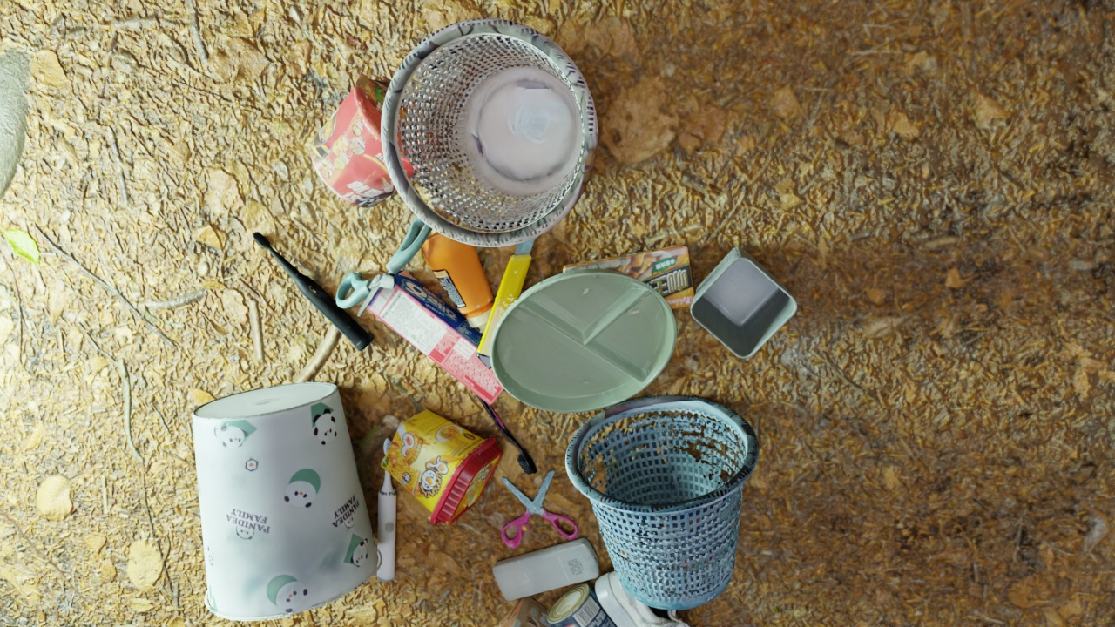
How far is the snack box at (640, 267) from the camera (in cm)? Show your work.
Opposite edges: (562, 272), (688, 250)
Real span parallel to the image plane ≈ 15.7 cm
Span in the image = sqrt((688 - 562)^2 + (272 - 250)^2) = 128 px
Focal length ≈ 800 px
Distance from the camera = focal length * real span / span in the image = 800 * 15.7 / 128 = 98.1 cm
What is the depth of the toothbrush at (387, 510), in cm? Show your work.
Opposite edges: (389, 438), (385, 581)
Real span parallel to the image plane ≈ 20.5 cm
Span in the image = sqrt((389 - 385)^2 + (581 - 438)^2) = 143 px
Distance from the camera = focal length * real span / span in the image = 800 * 20.5 / 143 = 114.7 cm
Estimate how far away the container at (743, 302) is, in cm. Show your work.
Opposite edges: (707, 275), (773, 335)
Real span parallel to the image plane ≈ 10.4 cm
Span in the image = sqrt((773 - 707)^2 + (335 - 275)^2) = 89 px
Distance from the camera = focal length * real span / span in the image = 800 * 10.4 / 89 = 93.5 cm
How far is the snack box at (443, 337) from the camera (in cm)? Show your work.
Opposite edges: (375, 293), (503, 390)
Real span parallel to the image plane ≈ 21.1 cm
Span in the image = sqrt((503 - 375)^2 + (390 - 293)^2) = 161 px
Distance from the camera = focal length * real span / span in the image = 800 * 21.1 / 161 = 104.8 cm
